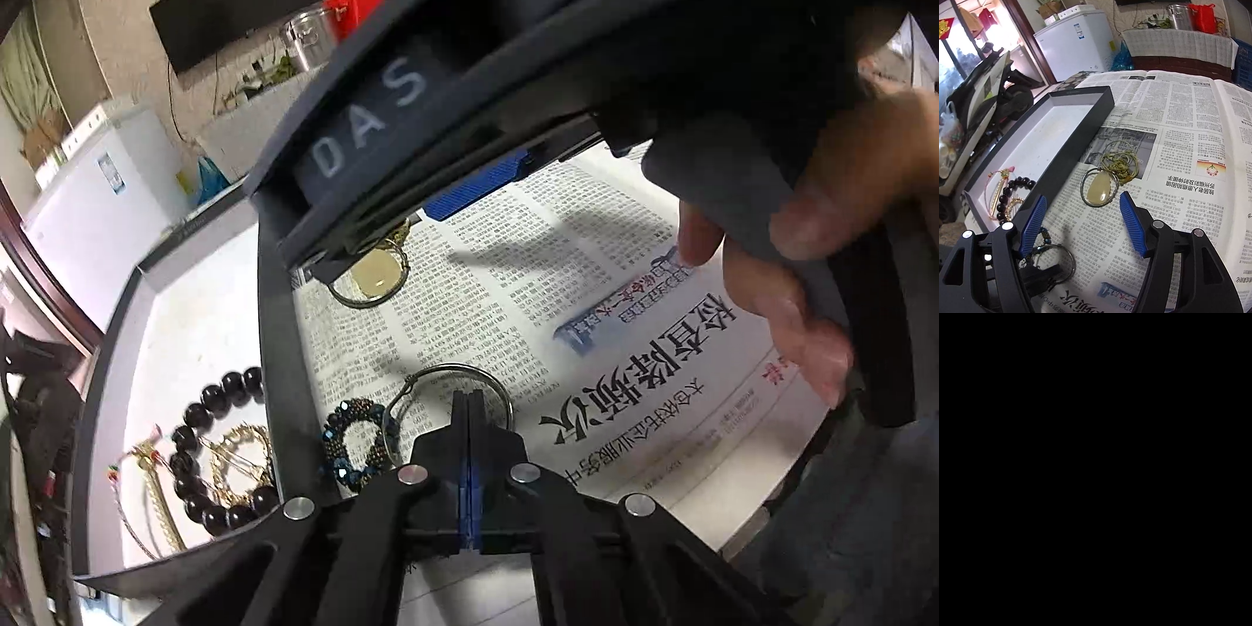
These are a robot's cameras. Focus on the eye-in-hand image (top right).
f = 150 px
Depth estimate for the box at (1060,124), please. Give it in inches. Roughly is fine. Just the number. 11
Tell me how far into the scene the spot at (1099,33) sits, measured from the camera. Give it in inches. Roughly is fine. Just the number. 49
Could you estimate how far the pendant at (1100,190) is from the camera in inches? Roughly is fine. Just the number. 7
Seen from the camera, which is farther off, the spot at (1097,92) or the spot at (1011,49)? spot at (1011,49)
